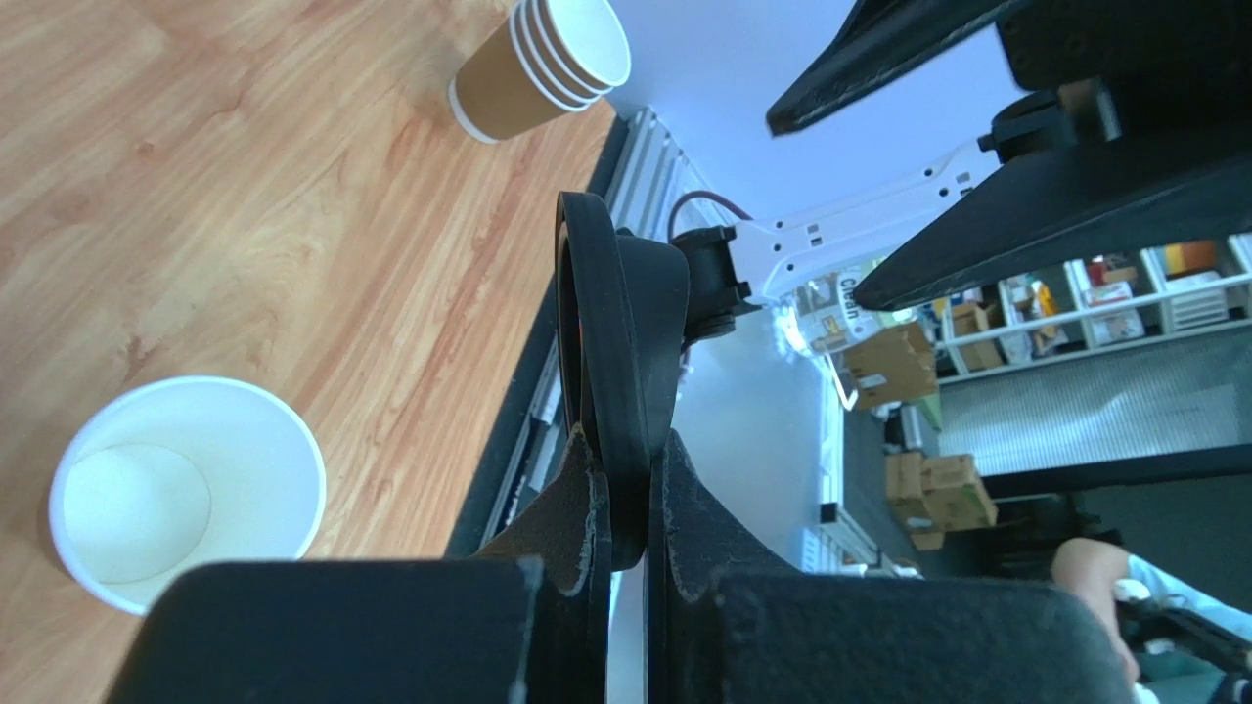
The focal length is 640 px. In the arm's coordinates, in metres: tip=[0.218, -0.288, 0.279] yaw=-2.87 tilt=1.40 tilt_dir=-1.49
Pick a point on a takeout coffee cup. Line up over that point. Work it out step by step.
Takeout coffee cup: at (185, 499)
Spot straight below the gripper: (290, 527)
Error right in the picture: about -0.021 m
Error up in the picture: about 0.018 m
Picture right, in the arm's axes = (cos(yaw), sin(yaw)) = (cos(-2.87), sin(-2.87)) = (-0.963, -0.268)
Picture up, in the arm's axes = (-sin(yaw), cos(yaw)) = (0.268, -0.963)
Move = error right * picture right + error up * picture up = -0.021 * (-0.963, -0.268) + 0.018 * (0.268, -0.963) = (0.025, -0.012) m
New position = tip + move = (0.218, -0.288) + (0.025, -0.012) = (0.243, -0.300) m
Length of the move = sqrt(0.025^2 + (-0.012)^2) = 0.028 m
Lined up before the move (within 0.02 m)? 0.028 >= 0.02, so no
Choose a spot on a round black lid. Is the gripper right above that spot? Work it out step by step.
Round black lid: at (618, 338)
Spot straight below the gripper: (290, 527)
Error right in the picture: about -0.033 m (measured parallel to the ground, though from here the point appears right of the landing spot)
Error up in the picture: about 0.004 m
Picture right, in the arm's axes = (cos(yaw), sin(yaw)) = (cos(-2.87), sin(-2.87)) = (-0.963, -0.268)
Picture up, in the arm's axes = (-sin(yaw), cos(yaw)) = (0.268, -0.963)
Move = error right * picture right + error up * picture up = -0.033 * (-0.963, -0.268) + 0.004 * (0.268, -0.963) = (0.033, 0.005) m
New position = tip + move = (0.218, -0.288) + (0.033, 0.005) = (0.251, -0.283) m
Length of the move = sqrt(0.033^2 + 0.005^2) = 0.033 m
Lined up (within 0.02 m)? 0.033 >= 0.02, so no
